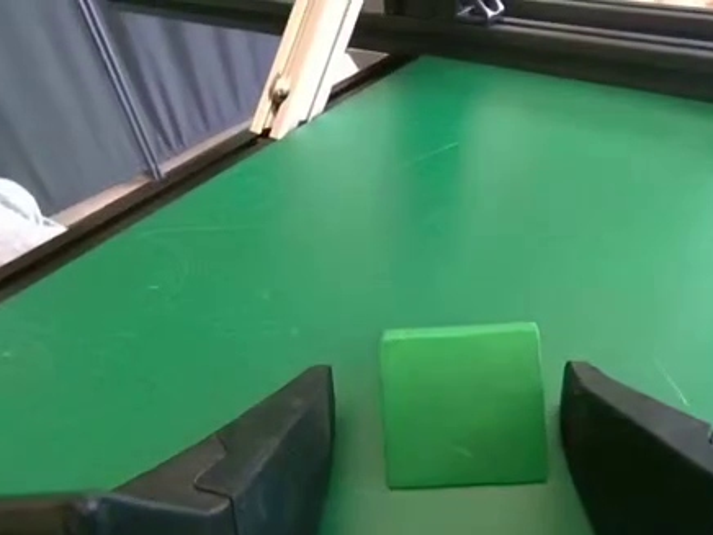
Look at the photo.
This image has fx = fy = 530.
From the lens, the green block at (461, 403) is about 10.0 cm away.
